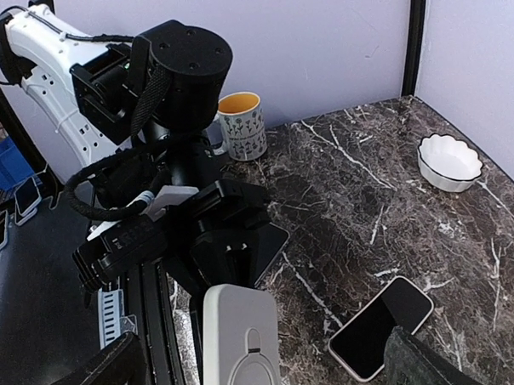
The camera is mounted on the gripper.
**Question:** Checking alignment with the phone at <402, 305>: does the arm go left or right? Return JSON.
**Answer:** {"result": "right"}

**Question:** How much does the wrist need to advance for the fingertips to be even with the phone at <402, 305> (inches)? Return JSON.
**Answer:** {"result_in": 7.6}

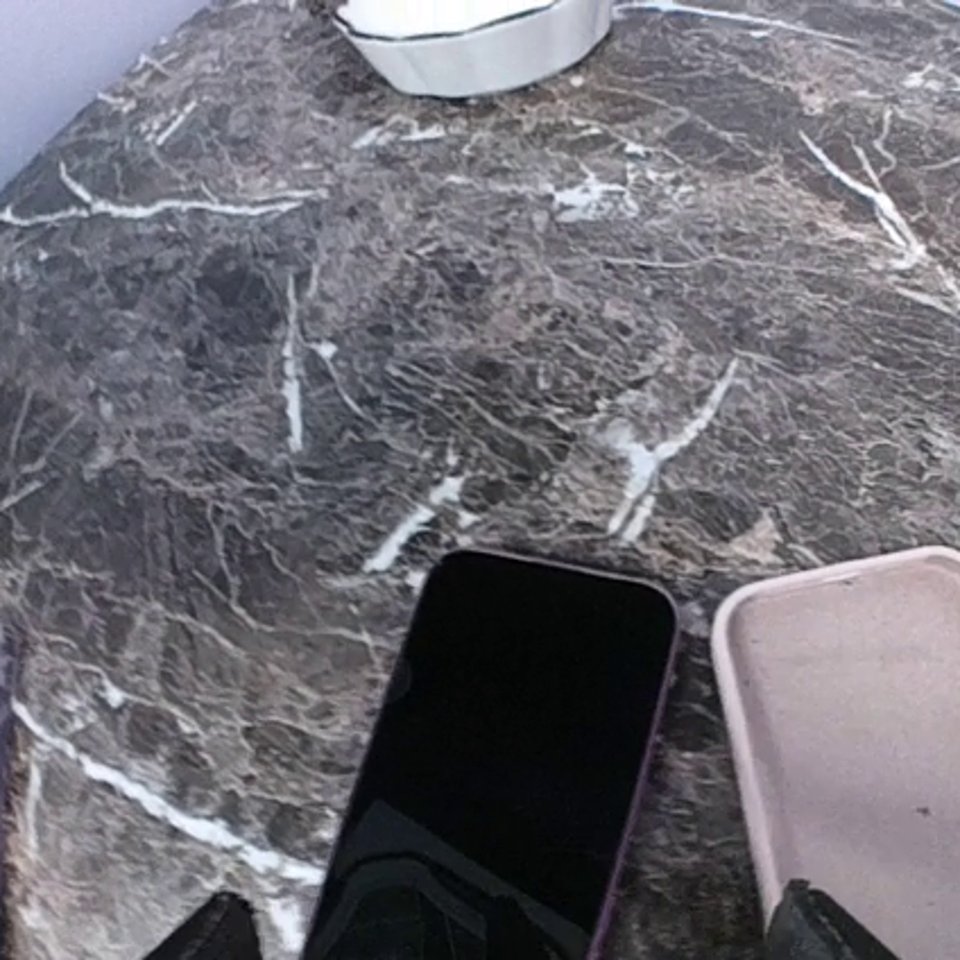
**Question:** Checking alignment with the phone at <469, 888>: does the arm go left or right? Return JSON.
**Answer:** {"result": "left"}

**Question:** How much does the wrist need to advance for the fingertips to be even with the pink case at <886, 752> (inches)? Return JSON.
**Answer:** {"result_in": 2.8}

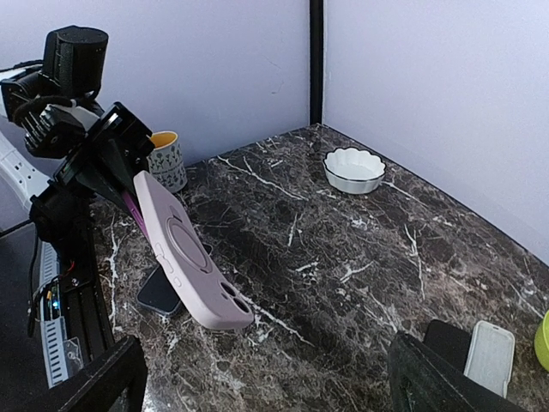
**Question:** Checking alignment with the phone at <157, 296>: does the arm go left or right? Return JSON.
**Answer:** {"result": "left"}

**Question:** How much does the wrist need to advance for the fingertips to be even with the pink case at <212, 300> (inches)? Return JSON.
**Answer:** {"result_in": 3.1}

